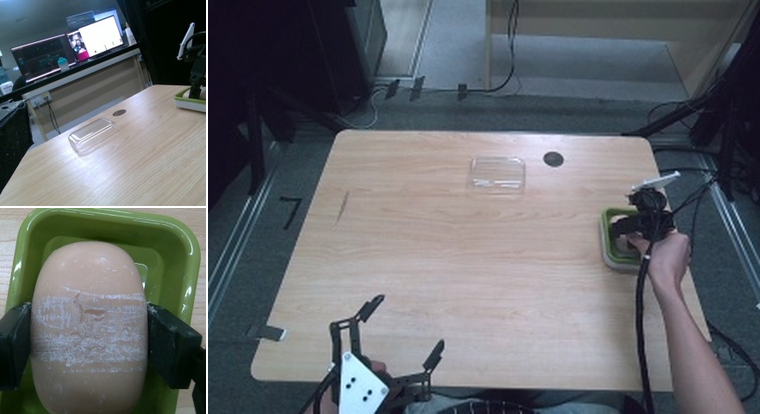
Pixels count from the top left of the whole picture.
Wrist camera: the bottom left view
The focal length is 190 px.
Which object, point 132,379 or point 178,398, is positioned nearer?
point 132,379

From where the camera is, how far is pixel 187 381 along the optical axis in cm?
8.0

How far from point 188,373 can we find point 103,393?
3.5cm

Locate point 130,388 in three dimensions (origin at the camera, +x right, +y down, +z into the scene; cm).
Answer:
(1.2, 3.3, 8.3)

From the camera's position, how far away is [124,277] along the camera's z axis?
79 mm

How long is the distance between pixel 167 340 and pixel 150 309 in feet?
0.058

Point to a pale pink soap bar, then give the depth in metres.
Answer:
(88,324), 0.076 metres

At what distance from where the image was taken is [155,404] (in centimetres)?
8.8

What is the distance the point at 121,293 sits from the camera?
0.255 feet

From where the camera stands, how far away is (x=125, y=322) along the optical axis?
0.080 m

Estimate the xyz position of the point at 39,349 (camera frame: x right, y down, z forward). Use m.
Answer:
(-0.028, 0.017, 0.079)

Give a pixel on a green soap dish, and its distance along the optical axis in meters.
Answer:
(108, 229), 0.089 meters

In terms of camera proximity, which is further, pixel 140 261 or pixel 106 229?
pixel 140 261

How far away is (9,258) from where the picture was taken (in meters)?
0.122

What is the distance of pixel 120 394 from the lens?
81mm

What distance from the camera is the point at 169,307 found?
92 mm

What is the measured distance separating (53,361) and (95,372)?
0.060ft

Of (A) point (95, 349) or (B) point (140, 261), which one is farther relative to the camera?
(B) point (140, 261)
